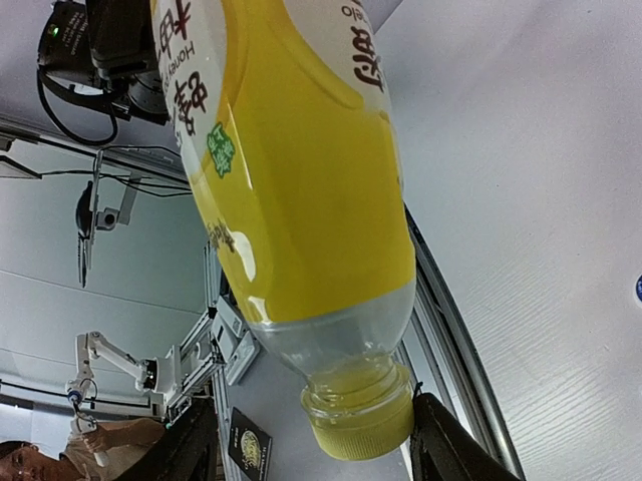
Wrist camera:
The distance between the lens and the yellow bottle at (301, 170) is 6.8 cm.
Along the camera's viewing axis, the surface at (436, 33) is 42.3 cm out.
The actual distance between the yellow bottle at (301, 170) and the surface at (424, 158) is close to 37.3 cm.
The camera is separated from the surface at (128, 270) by 150.0 cm.
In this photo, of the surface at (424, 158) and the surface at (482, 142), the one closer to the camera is the surface at (482, 142).
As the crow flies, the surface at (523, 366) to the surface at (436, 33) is 44.9 cm.
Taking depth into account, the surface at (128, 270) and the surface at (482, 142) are 160.4 cm apart.
